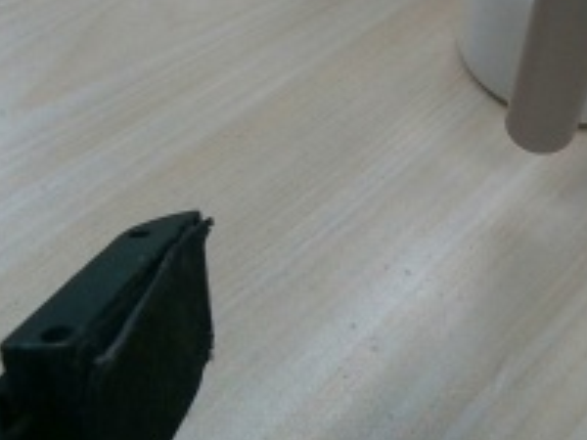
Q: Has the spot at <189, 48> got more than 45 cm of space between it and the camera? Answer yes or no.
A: No.
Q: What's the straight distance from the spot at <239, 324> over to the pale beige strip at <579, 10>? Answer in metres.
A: About 0.106 m.
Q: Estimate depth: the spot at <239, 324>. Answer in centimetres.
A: About 16.0 cm.
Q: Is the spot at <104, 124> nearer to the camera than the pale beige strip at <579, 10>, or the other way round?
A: The pale beige strip at <579, 10>.
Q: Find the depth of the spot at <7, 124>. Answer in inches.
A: About 8.2 in.
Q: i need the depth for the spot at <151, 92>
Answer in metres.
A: About 0.213 m.
